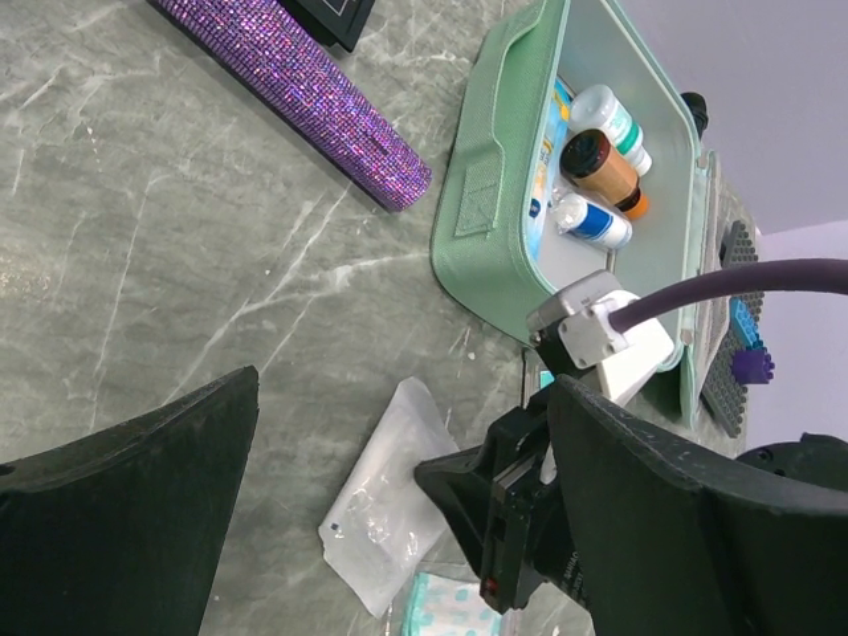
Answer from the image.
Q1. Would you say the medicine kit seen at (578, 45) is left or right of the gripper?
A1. right

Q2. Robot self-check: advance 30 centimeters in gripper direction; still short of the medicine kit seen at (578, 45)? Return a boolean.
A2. true

